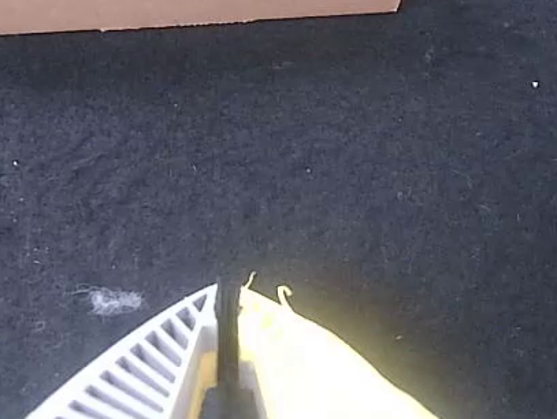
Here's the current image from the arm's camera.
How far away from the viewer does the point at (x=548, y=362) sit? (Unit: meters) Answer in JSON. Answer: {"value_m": 0.165}
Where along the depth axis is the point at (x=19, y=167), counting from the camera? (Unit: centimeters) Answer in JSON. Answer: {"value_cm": 18.8}
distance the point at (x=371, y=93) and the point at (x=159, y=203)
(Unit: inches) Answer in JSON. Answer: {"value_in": 3.0}
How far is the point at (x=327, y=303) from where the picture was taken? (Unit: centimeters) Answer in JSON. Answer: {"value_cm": 17.2}
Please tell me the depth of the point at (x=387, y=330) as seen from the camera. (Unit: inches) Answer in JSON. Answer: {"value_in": 6.6}
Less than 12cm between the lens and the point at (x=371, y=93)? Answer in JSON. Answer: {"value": false}
